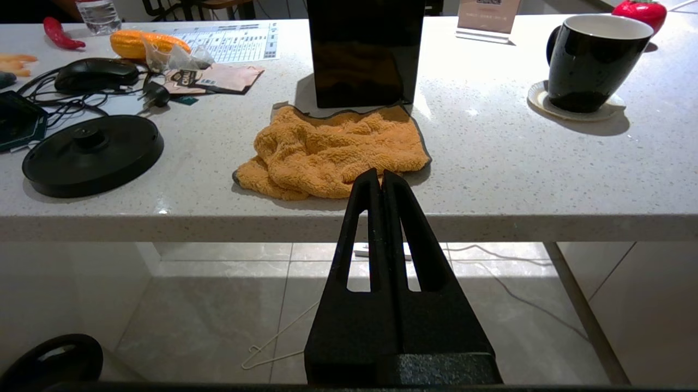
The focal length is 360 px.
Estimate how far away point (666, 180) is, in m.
0.361
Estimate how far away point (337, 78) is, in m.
0.459
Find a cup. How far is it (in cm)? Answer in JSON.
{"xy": [597, 44], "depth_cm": 39.7}
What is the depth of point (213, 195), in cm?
35.5
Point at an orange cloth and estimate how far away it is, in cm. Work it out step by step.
Position in the image: (316, 151)
Endpoints: (257, 152), (426, 152)
Size in pixels = 426 - 257 = 169 px
Real size ≈ 18.4 cm
Depth = focal length · real size / size in pixels = 360 · 18.4 / 169 = 39.2 cm
